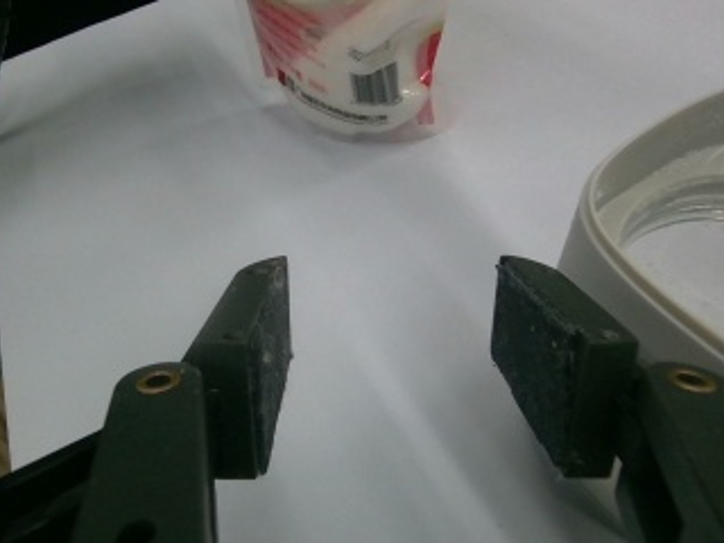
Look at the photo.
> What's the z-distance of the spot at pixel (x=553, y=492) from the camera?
161 mm.
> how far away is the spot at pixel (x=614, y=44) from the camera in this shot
300 mm.
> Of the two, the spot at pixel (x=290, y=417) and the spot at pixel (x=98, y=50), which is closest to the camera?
The spot at pixel (x=290, y=417).
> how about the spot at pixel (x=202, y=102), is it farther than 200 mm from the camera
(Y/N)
Y.
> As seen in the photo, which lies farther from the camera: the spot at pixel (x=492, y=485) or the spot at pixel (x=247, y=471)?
The spot at pixel (x=492, y=485).
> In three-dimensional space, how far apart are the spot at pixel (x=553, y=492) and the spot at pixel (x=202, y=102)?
303 mm.
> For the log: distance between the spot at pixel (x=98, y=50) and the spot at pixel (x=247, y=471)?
429 mm.
